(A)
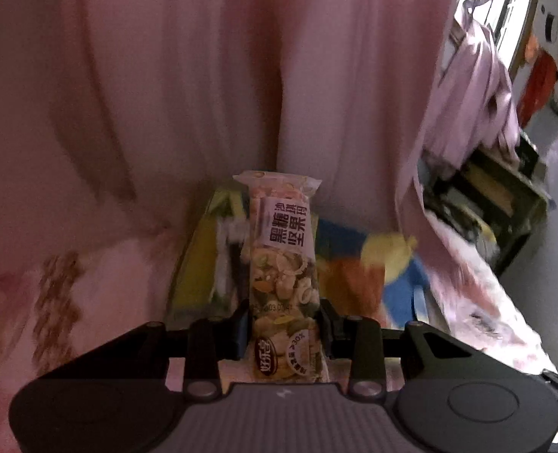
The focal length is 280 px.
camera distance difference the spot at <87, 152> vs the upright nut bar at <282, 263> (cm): 16
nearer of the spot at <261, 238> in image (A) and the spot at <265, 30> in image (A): spot at <261, 238> in image (A)
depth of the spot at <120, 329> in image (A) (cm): 21
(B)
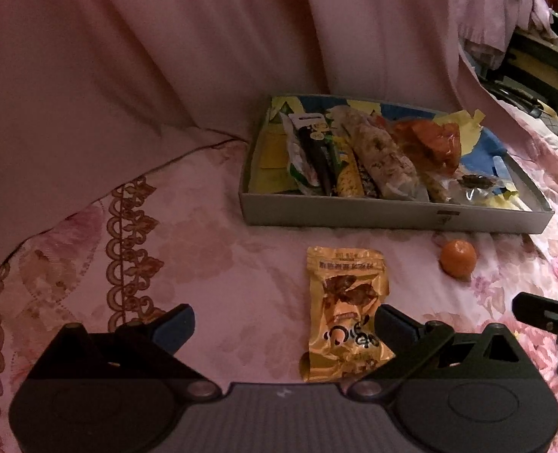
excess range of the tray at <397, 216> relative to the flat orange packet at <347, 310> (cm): 5
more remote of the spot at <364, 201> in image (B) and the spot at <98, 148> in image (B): spot at <98, 148> in image (B)
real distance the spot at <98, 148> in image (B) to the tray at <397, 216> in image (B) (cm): 35
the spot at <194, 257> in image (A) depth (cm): 31
